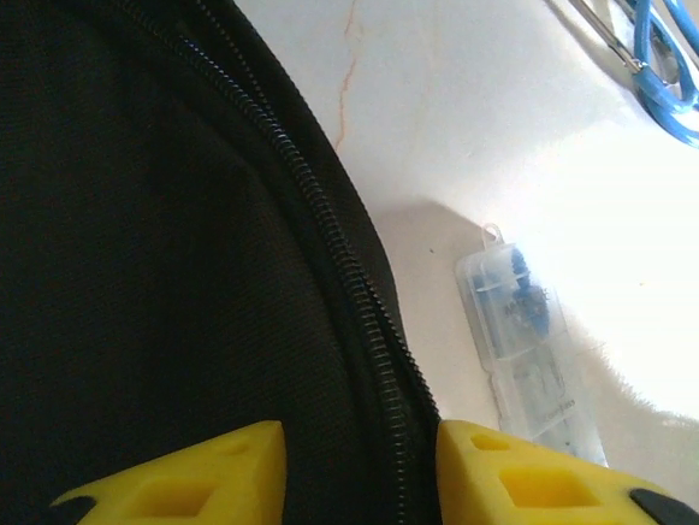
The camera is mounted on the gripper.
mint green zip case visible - nope
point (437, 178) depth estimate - 8.4 in
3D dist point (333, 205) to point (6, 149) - 3.6 in
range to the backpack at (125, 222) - 5.3 in
